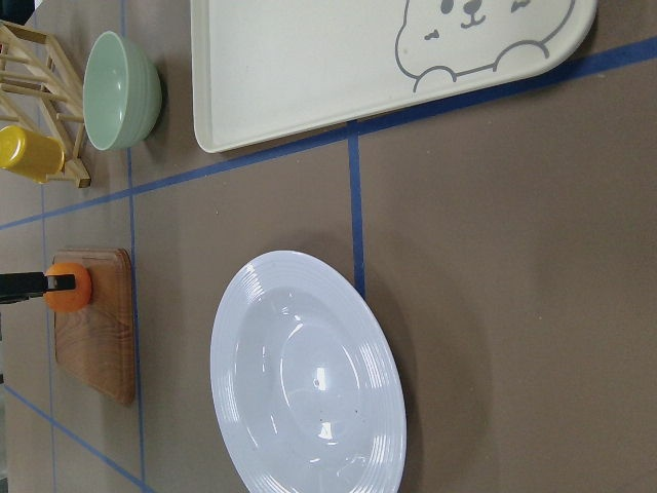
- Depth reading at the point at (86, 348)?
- 734 millimetres from the camera.
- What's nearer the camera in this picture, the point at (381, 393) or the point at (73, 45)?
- The nearer one is the point at (381, 393).
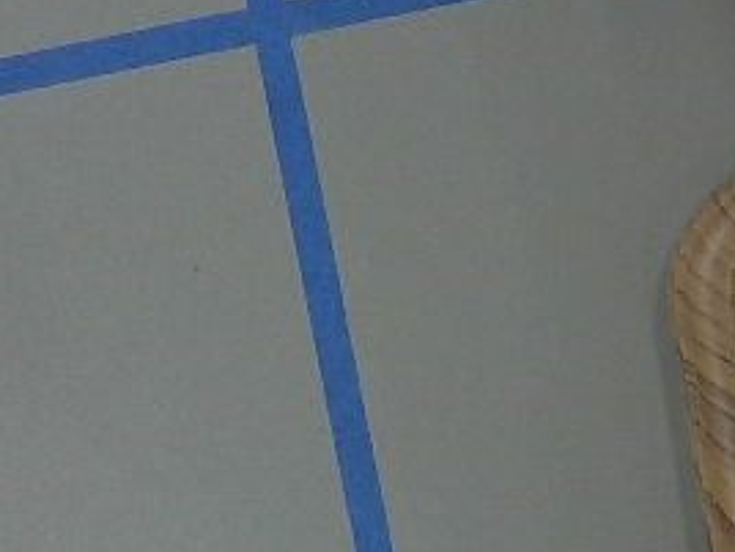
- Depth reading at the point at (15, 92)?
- 361 millimetres from the camera.
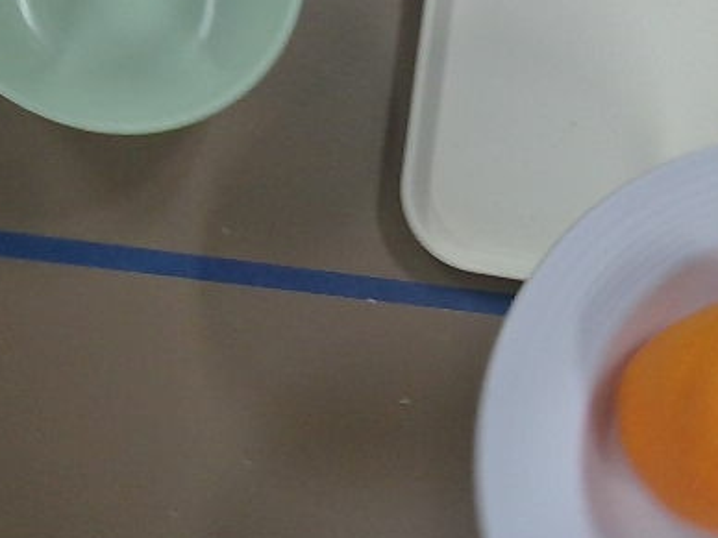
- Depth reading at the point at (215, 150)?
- 356 millimetres from the camera.
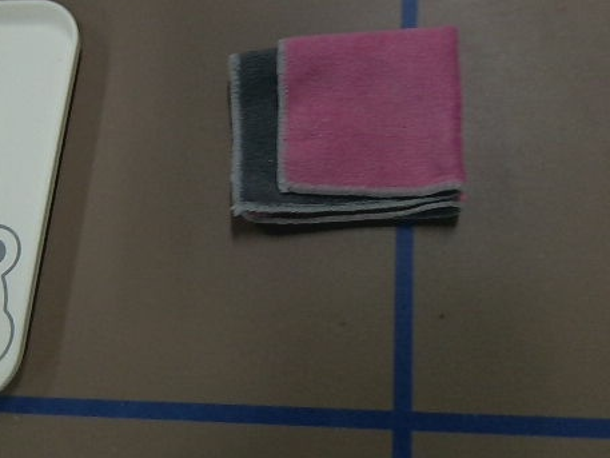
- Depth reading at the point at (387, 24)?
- 399 millimetres from the camera.
